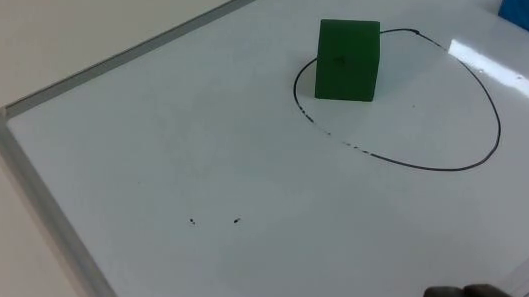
Counting pixel columns from the left edge, does the green cube located at (x=348, y=42) sit in a lower-numbered column than the blue cube located at (x=519, y=9)?
(A) yes (B) no
Answer:
A
Scanning the photo from the right edge inward, does the green cube located at (x=348, y=42) show up earlier than the blue cube located at (x=519, y=9)?
(A) no (B) yes
Answer:
A
